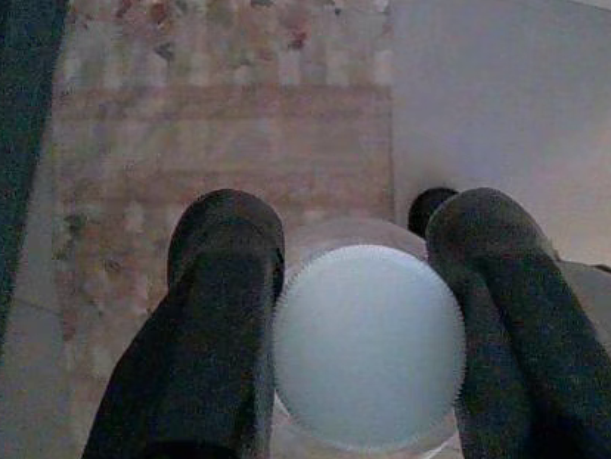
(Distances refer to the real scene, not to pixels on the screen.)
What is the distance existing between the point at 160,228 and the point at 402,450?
60.5cm

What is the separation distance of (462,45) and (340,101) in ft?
0.44

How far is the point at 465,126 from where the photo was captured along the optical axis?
60.5 centimetres

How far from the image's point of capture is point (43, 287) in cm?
70.9

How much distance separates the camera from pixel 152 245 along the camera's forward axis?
67.9 centimetres

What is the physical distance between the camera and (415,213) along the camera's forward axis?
24.34 inches

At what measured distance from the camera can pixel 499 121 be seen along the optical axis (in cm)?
59.9

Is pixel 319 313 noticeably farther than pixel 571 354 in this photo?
Yes

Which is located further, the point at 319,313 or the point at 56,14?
the point at 56,14

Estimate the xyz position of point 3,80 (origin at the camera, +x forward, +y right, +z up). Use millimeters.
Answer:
(630, -318, 157)

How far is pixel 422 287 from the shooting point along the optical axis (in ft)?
0.28

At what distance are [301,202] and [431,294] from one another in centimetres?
56.3

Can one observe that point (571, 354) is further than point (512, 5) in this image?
No

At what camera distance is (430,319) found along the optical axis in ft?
0.28

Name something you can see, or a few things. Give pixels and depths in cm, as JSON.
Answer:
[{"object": "pale round-topped container", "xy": [369, 347], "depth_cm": 8.3}, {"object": "patterned rug", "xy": [225, 98], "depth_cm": 63.7}]

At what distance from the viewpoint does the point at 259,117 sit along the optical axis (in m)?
0.64

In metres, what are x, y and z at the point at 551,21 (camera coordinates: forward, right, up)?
(0.574, 0.242, 0.205)

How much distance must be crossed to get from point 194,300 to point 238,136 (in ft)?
1.91
